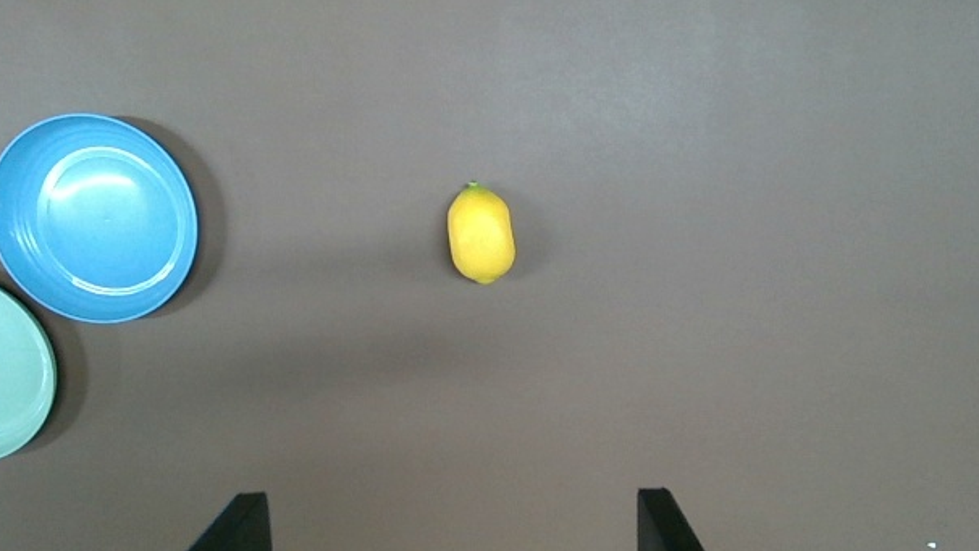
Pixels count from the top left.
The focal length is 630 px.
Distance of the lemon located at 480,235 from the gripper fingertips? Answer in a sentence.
Distance from the claw tips to the lemon located at 480,235 is estimated at 39.5 centimetres.
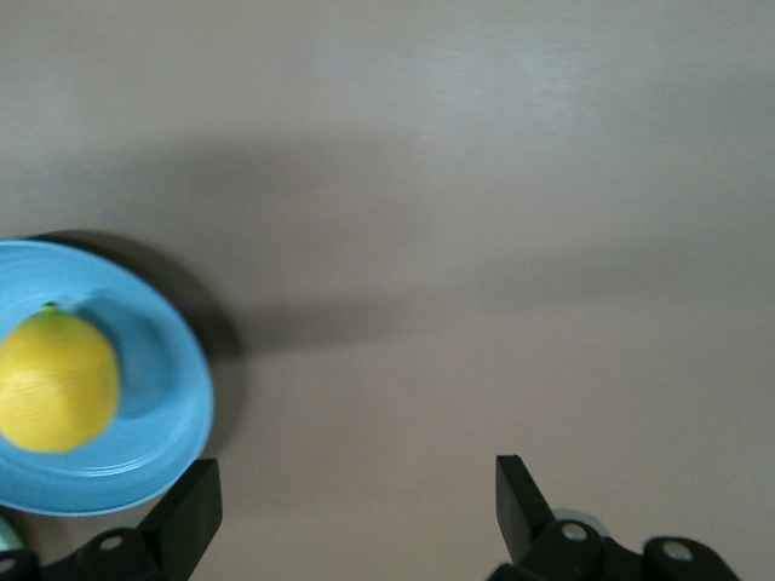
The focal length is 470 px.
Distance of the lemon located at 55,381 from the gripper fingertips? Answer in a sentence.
Distance from the claw tips to the lemon located at 55,381 is estimated at 19.9 centimetres.
